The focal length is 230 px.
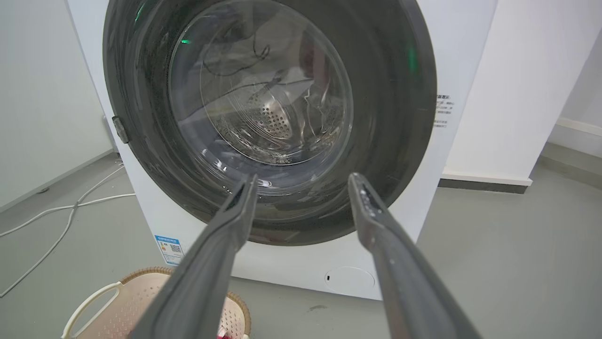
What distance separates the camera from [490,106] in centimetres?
83.0

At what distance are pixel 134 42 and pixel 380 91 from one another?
0.356 metres

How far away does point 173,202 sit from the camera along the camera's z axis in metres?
0.509

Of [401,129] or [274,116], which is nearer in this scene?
[401,129]

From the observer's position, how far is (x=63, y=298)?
0.589 meters

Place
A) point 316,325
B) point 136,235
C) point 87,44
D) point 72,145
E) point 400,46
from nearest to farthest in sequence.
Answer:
point 400,46 → point 87,44 → point 316,325 → point 136,235 → point 72,145

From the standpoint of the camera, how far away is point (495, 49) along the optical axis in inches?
29.20

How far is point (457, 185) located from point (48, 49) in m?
1.782

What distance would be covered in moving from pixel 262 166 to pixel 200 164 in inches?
4.60

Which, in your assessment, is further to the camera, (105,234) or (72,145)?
(72,145)

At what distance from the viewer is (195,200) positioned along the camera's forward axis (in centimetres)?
44.5

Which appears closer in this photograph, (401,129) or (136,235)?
(401,129)

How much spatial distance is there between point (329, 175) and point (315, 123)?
94 mm

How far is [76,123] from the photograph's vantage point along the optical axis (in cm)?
101.0

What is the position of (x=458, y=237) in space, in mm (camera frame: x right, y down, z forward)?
(553, 240, 775)

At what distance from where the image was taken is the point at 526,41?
2.332 feet

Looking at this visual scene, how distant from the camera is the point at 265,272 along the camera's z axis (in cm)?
59.0

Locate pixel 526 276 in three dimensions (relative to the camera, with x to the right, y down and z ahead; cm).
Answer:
(67.0, 31.9, 63.2)

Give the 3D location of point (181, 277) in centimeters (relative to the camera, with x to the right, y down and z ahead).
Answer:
(-3.3, 3.1, 6.4)

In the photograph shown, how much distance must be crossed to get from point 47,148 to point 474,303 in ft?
5.263

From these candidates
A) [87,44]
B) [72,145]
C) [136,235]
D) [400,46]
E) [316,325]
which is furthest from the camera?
[72,145]

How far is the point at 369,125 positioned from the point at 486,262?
2.284 ft

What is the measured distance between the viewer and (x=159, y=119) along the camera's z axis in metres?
0.391
